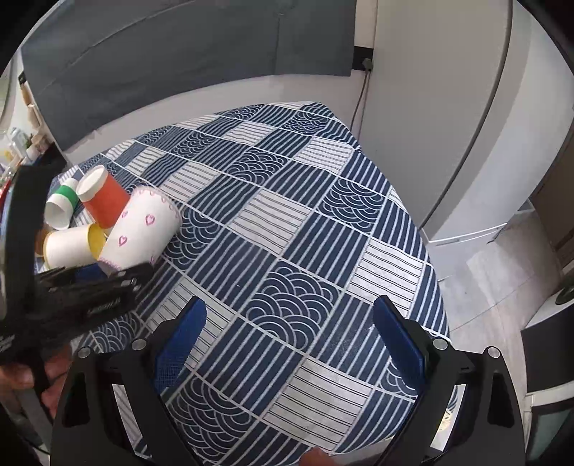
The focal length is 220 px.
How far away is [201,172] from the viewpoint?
30.3 centimetres

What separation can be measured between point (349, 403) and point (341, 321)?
0.080 metres

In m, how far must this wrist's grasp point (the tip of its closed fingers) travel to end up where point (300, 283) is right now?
0.083

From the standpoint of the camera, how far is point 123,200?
23.4 cm

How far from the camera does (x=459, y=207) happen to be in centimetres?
36.0

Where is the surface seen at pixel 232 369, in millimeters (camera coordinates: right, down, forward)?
(-47, 116, 166)

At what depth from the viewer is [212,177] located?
0.296 meters

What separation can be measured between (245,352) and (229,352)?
0.015 m

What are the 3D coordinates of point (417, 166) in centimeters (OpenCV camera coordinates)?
(33.2, -18.3, 46.7)

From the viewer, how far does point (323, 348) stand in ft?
0.577

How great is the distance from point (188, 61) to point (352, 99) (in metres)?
0.541

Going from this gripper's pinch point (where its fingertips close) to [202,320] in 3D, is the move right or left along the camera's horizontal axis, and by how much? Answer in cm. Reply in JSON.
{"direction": "left", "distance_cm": 4.6}

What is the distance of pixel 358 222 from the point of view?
0.248 metres

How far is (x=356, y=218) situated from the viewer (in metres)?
0.252

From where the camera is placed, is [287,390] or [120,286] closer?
[120,286]

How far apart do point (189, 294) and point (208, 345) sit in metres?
0.056

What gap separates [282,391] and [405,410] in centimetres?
11.9

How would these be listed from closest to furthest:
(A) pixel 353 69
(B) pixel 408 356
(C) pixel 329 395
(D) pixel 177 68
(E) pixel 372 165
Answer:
1. (B) pixel 408 356
2. (C) pixel 329 395
3. (E) pixel 372 165
4. (D) pixel 177 68
5. (A) pixel 353 69

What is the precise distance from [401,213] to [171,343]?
0.913 feet

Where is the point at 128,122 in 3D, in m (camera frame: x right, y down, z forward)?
(-0.541, -0.398, 0.532)

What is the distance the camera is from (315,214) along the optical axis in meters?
0.255

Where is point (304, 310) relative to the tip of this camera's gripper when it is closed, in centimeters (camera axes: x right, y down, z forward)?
(1.5, 3.0, 6.7)

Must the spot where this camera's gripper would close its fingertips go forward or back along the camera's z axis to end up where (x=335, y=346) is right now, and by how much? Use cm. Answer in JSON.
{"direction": "forward", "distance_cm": 4.7}

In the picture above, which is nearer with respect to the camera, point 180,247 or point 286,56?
point 180,247

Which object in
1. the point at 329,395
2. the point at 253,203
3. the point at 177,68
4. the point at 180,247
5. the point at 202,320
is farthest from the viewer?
the point at 177,68

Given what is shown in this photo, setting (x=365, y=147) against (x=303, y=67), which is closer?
(x=303, y=67)

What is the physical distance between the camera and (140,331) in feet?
0.592
